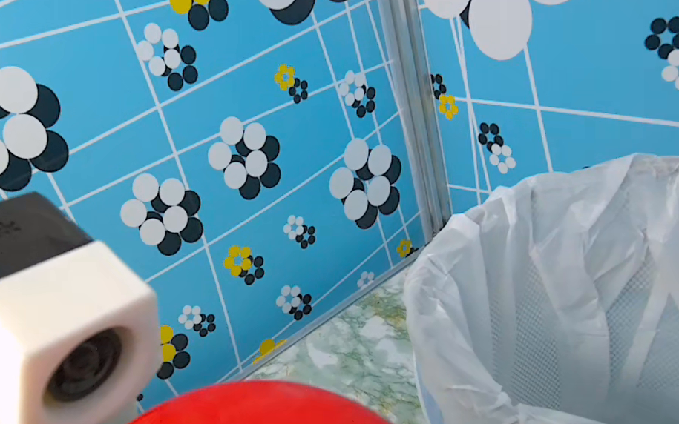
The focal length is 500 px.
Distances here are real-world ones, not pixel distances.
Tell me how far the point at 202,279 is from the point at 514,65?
18.63 inches

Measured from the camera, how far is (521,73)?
27.32 inches

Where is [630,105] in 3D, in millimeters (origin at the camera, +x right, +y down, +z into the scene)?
(297, -97, 617)

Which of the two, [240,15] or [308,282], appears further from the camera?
[308,282]

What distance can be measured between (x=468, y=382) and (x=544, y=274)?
0.180 m

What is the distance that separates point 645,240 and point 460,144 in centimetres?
44.1

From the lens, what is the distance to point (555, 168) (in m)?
0.711

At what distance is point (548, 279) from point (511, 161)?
0.377m

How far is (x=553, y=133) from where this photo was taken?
69.5 cm

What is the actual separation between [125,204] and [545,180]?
47.1cm

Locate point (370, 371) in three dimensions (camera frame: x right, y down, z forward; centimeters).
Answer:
(3.9, 19.7, 64.9)

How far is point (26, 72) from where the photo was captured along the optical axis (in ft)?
1.715

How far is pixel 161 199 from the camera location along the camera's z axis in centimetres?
63.8

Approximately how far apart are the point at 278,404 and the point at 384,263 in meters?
0.809

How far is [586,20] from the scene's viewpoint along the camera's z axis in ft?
2.020

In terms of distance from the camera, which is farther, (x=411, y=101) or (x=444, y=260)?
(x=411, y=101)

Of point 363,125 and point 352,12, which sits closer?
point 352,12

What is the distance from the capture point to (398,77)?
2.644 feet

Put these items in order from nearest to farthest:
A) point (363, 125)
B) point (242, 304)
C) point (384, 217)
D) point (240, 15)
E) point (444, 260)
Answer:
point (444, 260), point (240, 15), point (242, 304), point (363, 125), point (384, 217)

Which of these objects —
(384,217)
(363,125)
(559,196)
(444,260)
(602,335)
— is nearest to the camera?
(444,260)

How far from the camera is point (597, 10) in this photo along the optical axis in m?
0.605

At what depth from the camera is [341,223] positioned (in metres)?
0.814

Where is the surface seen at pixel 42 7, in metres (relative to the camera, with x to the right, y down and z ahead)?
(-0.324, -0.209, 0.524)
